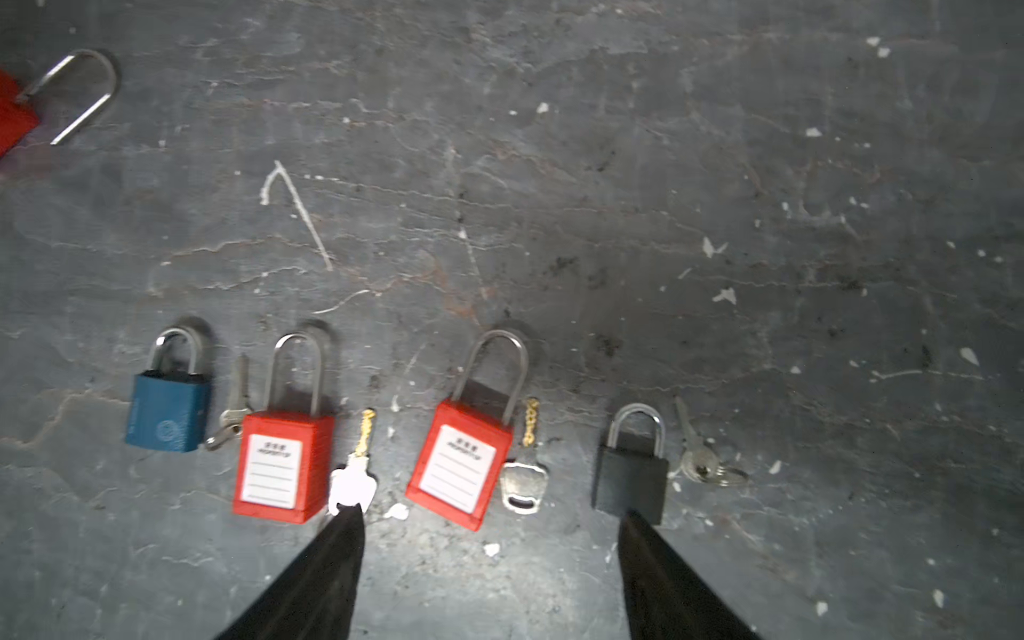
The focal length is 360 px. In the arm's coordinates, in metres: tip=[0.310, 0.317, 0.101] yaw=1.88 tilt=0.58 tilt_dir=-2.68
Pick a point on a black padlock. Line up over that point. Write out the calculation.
Black padlock: at (631, 478)
Spot straight below the gripper: (501, 452)
Gap right in the image ≈ 0.061 m
Gap up in the image ≈ -0.012 m
Image right, in the arm's axes = (cos(yaw), sin(yaw)) = (cos(1.88), sin(1.88)) = (-0.304, 0.953)
Image up, in the arm's axes = (-sin(yaw), cos(yaw)) = (-0.953, -0.304)
Move = gap right × image right + gap up × image up = 0.061 × (-0.304, 0.953) + (-0.012) × (-0.953, -0.304) = (-0.007, 0.062) m
New position = tip + move = (0.310, 0.317) + (-0.007, 0.062) = (0.303, 0.379) m
Distance to move = √((-0.007)² + 0.062²) = 0.062 m
Lined up already (within 0.02 m)? 0.062 ≥ 0.02, so no
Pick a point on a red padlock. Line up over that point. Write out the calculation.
Red padlock: at (464, 454)
Spot straight below the gripper: (501, 452)
Gap right in the image ≈ -0.017 m
Gap up in the image ≈ -0.001 m
Image right, in the arm's axes = (cos(yaw), sin(yaw)) = (cos(1.88), sin(1.88)) = (-0.304, 0.953)
Image up, in the arm's axes = (-sin(yaw), cos(yaw)) = (-0.953, -0.304)
Move = gap right × image right + gap up × image up = -0.017 × (-0.304, 0.953) + (-0.001) × (-0.953, -0.304) = (0.006, -0.016) m
New position = tip + move = (0.310, 0.317) + (0.006, -0.016) = (0.316, 0.301) m
Distance to move = √(0.006² + (-0.016)²) = 0.017 m
Lined up already (within 0.02 m)? 0.017 < 0.02, so yes
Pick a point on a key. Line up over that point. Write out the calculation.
Key: at (240, 383)
Spot straight below the gripper: (501, 452)
Gap right in the image ≈ -0.146 m
Gap up in the image ≈ 0.029 m
Image right, in the arm's axes = (cos(yaw), sin(yaw)) = (cos(1.88), sin(1.88)) = (-0.304, 0.953)
Image up, in the arm's axes = (-sin(yaw), cos(yaw)) = (-0.953, -0.304)
Move = gap right × image right + gap up × image up = -0.146 × (-0.304, 0.953) + 0.029 × (-0.953, -0.304) = (0.017, -0.148) m
New position = tip + move = (0.310, 0.317) + (0.017, -0.148) = (0.327, 0.169) m
Distance to move = √(0.017² + (-0.148)²) = 0.149 m
Lined up already (within 0.02 m)? 0.149 ≥ 0.02, so no
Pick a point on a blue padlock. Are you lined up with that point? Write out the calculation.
Blue padlock: at (168, 396)
Spot straight below the gripper: (501, 452)
Gap right in the image ≈ -0.175 m
Gap up in the image ≈ 0.022 m
Image right, in the arm's axes = (cos(yaw), sin(yaw)) = (cos(1.88), sin(1.88)) = (-0.304, 0.953)
Image up, in the arm's axes = (-sin(yaw), cos(yaw)) = (-0.953, -0.304)
Move = gap right × image right + gap up × image up = -0.175 × (-0.304, 0.953) + 0.022 × (-0.953, -0.304) = (0.032, -0.173) m
New position = tip + move = (0.310, 0.317) + (0.032, -0.173) = (0.342, 0.144) m
Distance to move = √(0.032² + (-0.173)²) = 0.176 m
Lined up (within 0.02 m)? 0.176 ≥ 0.02, so no
